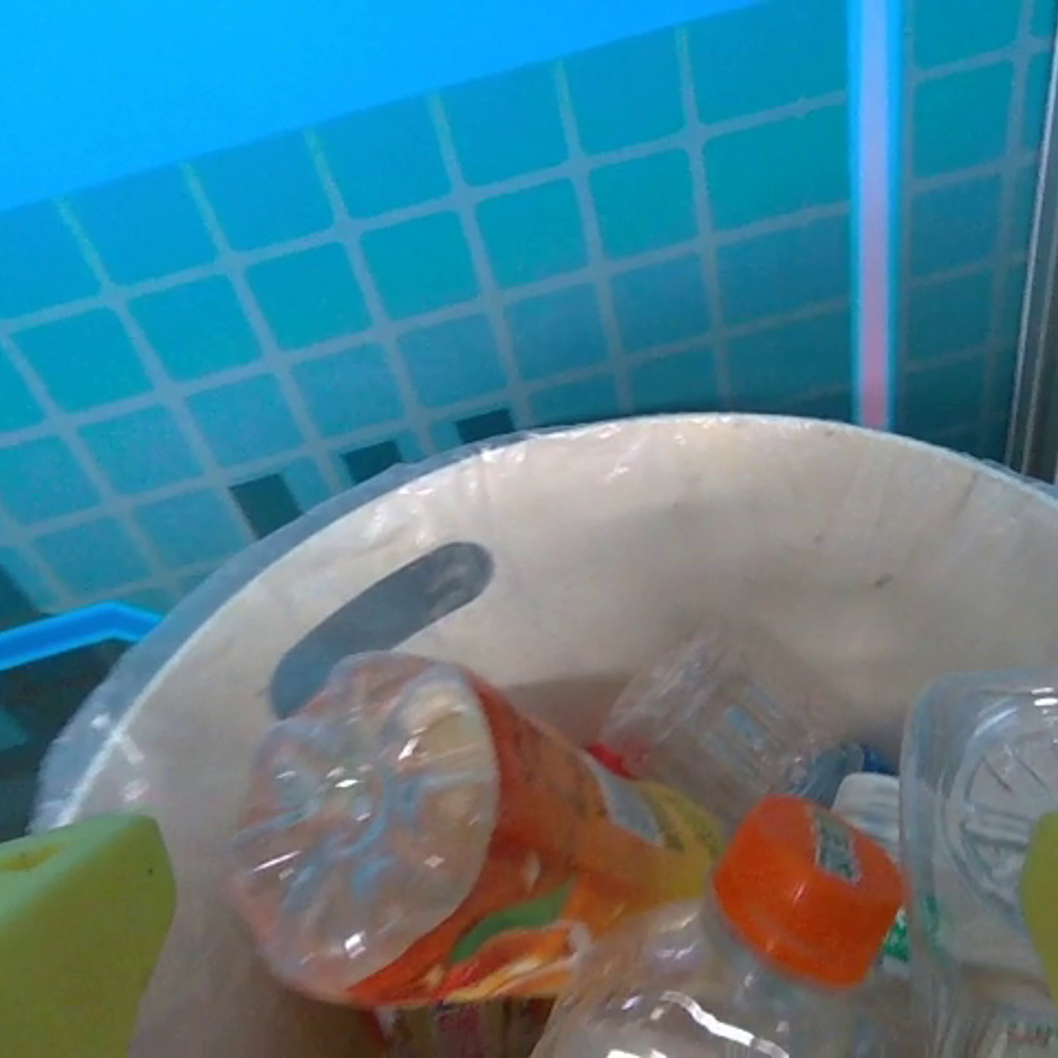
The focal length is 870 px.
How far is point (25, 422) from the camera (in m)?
0.284
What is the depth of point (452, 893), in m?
0.146
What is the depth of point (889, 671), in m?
0.288
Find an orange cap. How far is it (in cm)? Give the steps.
Pixel: (805, 887)
Edges: (729, 847), (885, 935)
Span in pixels = √((885 - 729)² + (935 - 847)²) = 179 px
Physical span ≈ 3.2 cm
Distance = focal length × physical span / span in pixels = 870 × 3.2 / 179 = 15.6 cm
